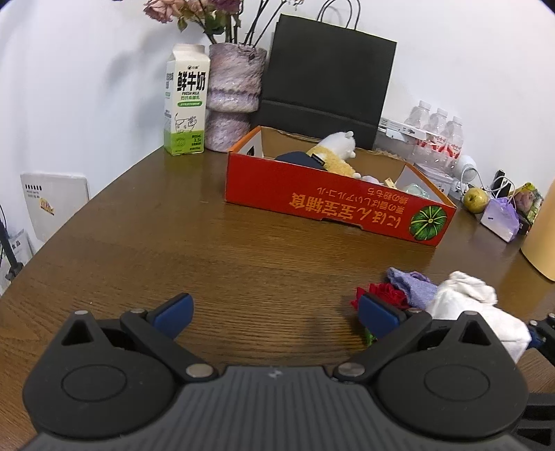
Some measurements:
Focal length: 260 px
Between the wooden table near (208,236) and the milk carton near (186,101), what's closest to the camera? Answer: wooden table
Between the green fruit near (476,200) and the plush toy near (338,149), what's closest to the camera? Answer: plush toy
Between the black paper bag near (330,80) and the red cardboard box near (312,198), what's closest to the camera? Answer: red cardboard box
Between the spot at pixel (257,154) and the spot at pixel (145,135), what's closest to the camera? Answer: spot at pixel (257,154)
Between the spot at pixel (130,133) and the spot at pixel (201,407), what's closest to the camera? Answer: spot at pixel (201,407)
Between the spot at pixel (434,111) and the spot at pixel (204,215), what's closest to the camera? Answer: spot at pixel (204,215)
